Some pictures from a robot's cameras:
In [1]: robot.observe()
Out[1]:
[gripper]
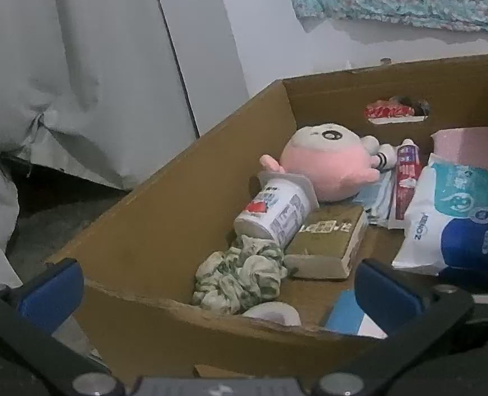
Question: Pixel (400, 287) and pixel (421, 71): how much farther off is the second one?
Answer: 30.9 centimeters

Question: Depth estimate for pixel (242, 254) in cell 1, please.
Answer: 33.8 centimeters

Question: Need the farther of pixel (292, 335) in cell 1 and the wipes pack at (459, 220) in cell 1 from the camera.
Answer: the wipes pack at (459, 220) in cell 1

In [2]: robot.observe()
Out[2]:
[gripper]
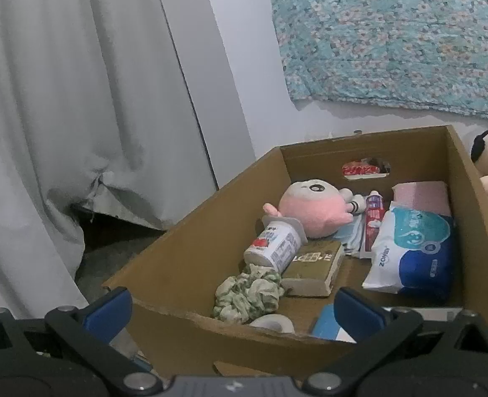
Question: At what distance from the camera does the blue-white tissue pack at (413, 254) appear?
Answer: 26.0 centimeters

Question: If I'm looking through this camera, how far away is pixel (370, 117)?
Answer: 155.8 centimeters

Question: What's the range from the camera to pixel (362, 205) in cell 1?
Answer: 38.7 centimeters

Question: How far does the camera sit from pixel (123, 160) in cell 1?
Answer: 147.5 centimeters

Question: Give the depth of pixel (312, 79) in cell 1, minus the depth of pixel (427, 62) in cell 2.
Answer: -76.6 centimeters

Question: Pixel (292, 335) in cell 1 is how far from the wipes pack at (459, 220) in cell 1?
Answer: 18.8 centimeters

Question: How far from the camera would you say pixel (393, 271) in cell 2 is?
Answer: 25.3 centimeters

